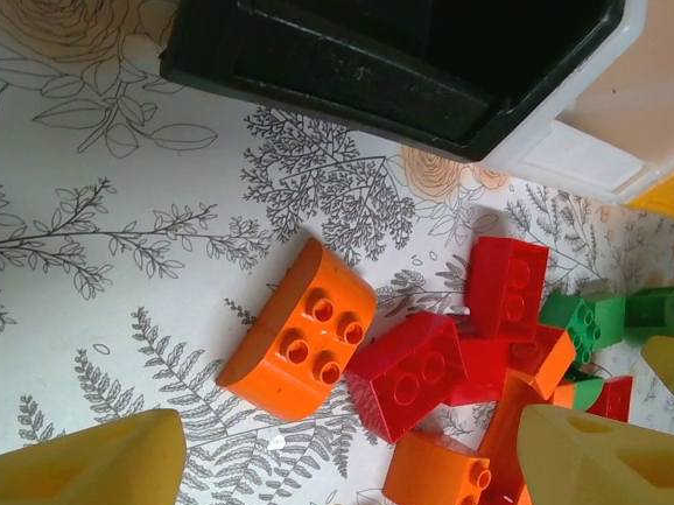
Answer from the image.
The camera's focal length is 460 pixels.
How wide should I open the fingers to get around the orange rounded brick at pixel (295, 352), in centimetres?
Something like 3.6 centimetres.
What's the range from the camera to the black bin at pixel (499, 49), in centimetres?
16.7 centimetres or so.
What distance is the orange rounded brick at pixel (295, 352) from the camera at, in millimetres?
Estimated at 152 millimetres.
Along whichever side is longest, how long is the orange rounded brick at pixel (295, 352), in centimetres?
5.8 centimetres, roughly.
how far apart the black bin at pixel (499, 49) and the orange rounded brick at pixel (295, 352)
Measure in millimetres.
approx 132 millimetres
